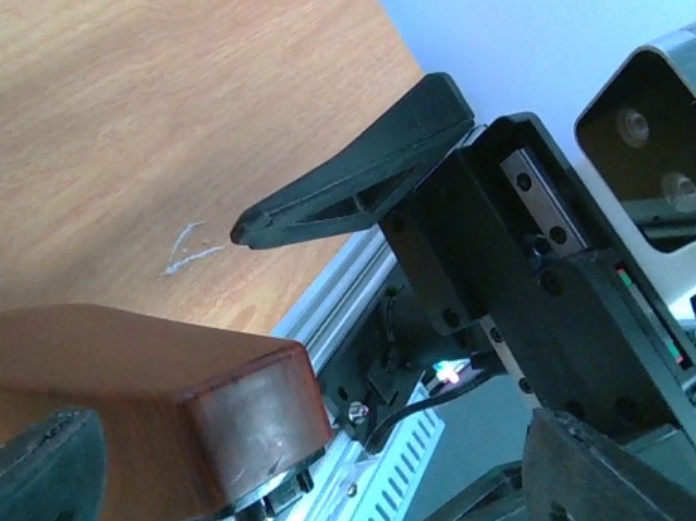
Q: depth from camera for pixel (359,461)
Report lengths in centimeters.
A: Its depth is about 40.7cm.
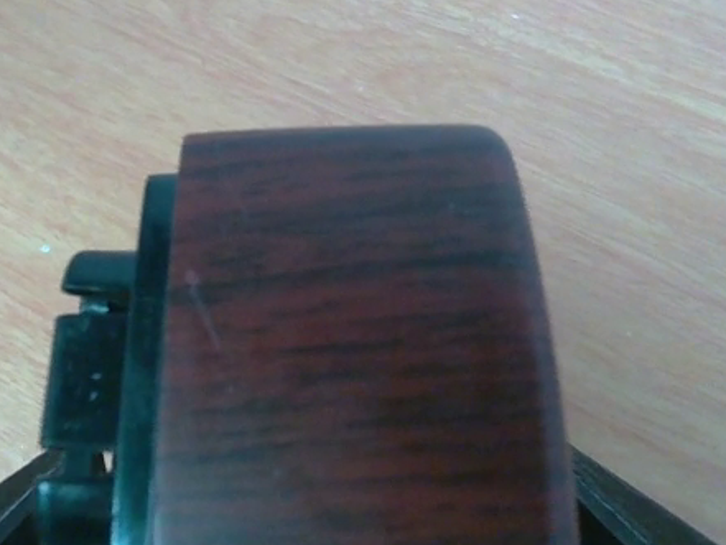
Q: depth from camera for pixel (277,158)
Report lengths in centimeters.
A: Its depth is about 7.3cm.
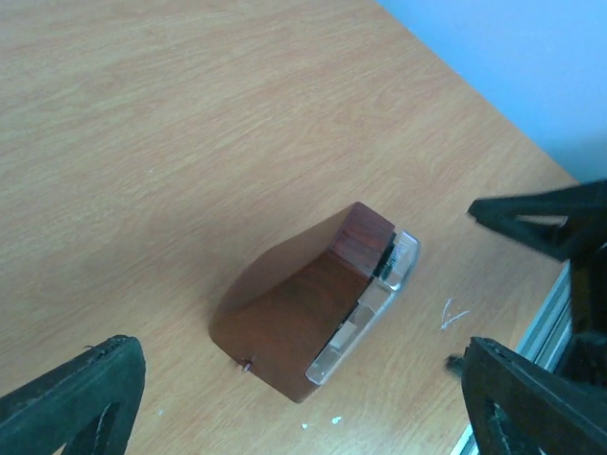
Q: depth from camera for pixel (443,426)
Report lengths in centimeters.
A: Its depth is about 35.4cm.
